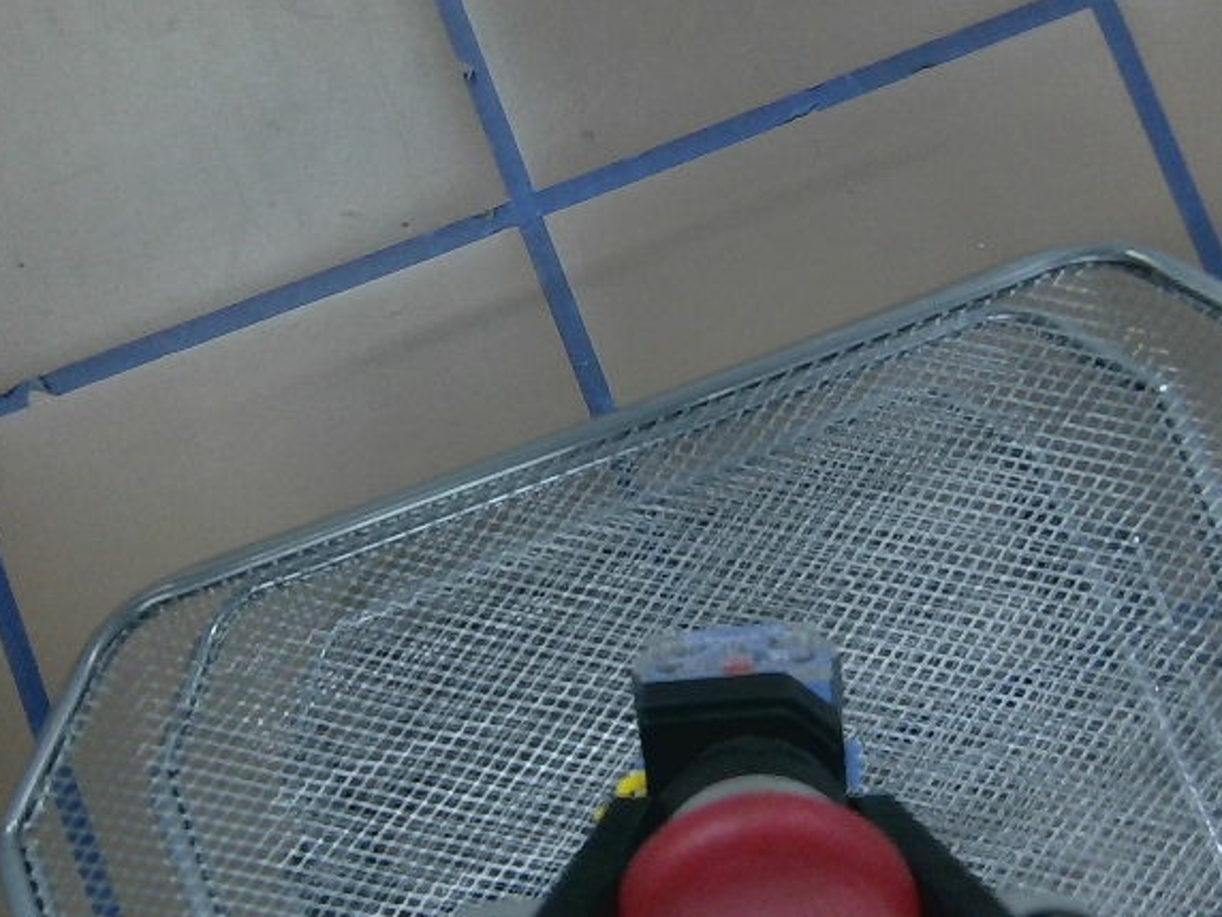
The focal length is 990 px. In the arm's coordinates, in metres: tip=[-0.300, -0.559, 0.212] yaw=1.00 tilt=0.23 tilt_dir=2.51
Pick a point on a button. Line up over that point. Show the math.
Button: pixel (768, 890)
Where the gripper would land: (750, 847)
Gap right in the picture ≈ 0.000 m
Gap up in the picture ≈ 0.004 m
Picture right, in the arm's axes = (cos(yaw), sin(yaw)) = (cos(1.00), sin(1.00)) = (0.540, 0.841)
Picture up, in the arm's axes = (-sin(yaw), cos(yaw)) = (-0.841, 0.540)
Move = gap right · picture right + gap up · picture up = 0.000 · (0.540, 0.841) + 0.004 · (-0.841, 0.540) = (-0.003, 0.002) m
New position = tip + move = (-0.300, -0.559) + (-0.003, 0.002) = (-0.303, -0.557) m
Distance to move = √((-0.003)² + 0.002²) = 0.004 m
Lined up to begin with (within 0.02 m)? 0.004 < 0.02, so yes
